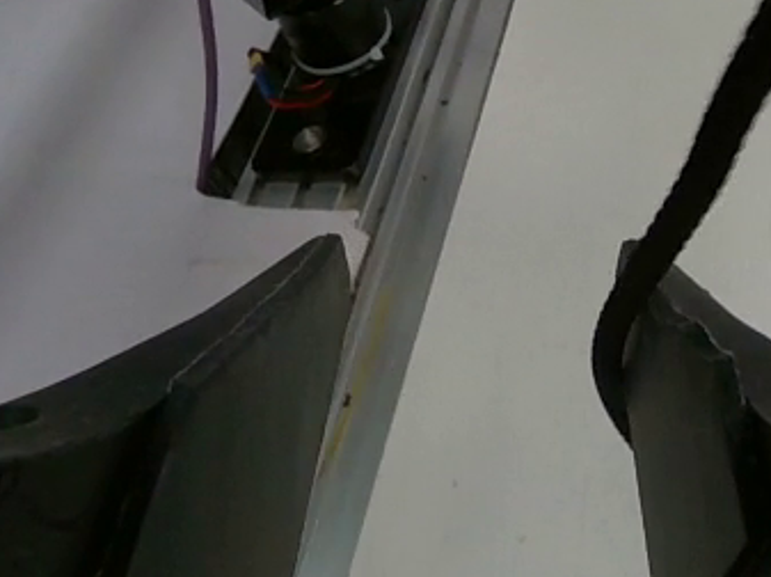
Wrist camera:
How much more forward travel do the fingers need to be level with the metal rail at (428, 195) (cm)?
Around 21.8 cm.
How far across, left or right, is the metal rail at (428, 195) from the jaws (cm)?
Left 4.4 cm.
